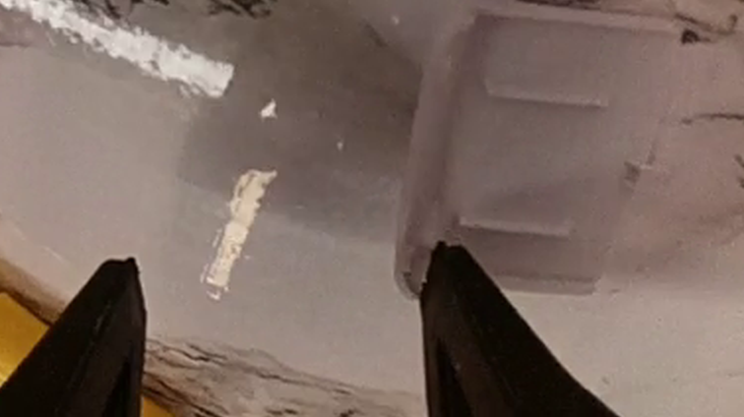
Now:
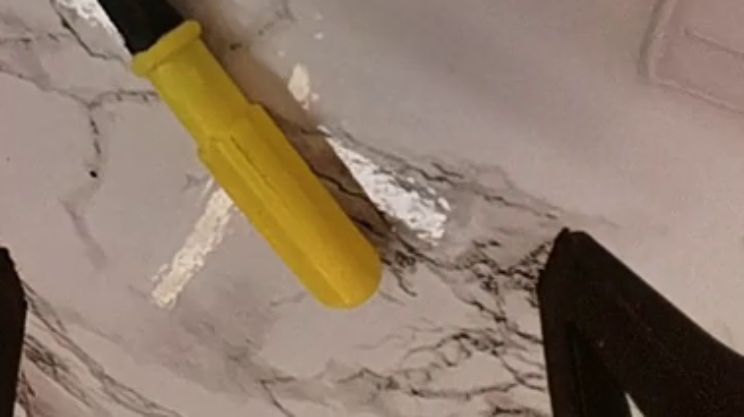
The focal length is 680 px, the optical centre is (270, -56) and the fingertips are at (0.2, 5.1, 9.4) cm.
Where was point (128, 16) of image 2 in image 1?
out of view
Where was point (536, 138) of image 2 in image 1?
[290, 327]
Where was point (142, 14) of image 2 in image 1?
out of view
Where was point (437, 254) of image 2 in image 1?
out of view
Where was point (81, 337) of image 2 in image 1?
out of view
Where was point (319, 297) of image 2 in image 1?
out of view
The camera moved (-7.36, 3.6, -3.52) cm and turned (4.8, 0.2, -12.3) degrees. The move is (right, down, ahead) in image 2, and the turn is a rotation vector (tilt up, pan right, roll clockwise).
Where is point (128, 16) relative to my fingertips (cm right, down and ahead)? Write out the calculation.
Match in image 1: out of view, so can't triangulate
Depth ~ 15.3 cm
Right of the camera = (x - centre x) * depth / focal length = (128 - 270) * 15.3 / 680 = -3.2 cm
Down from the camera = (y - centre y) * depth / focal length = (16 - (-56)) * 15.3 / 680 = 1.6 cm
From the fingertips = (right, down, depth) - fingertips = (-3.2, 1.6, 15.3) - (0.2, 5.1, 9.4) = (-3.4, -3.5, 5.9) cm
Would closing now pinch that exact spot? no
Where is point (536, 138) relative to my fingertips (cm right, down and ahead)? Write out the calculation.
Match in image 1: (290, 327)
Lens distortion: too large to triangulate
Depth ~ 14.3 cm
Right of the camera ~ 6.1 cm
Down from the camera ~ 4.4 cm
From the fingertips = (right, down, depth) - fingertips = (6.1, 4.4, 14.3) - (0.2, 5.1, 9.4) = (5.9, -0.7, 4.9) cm
Would closing now pinch that exact spot? no
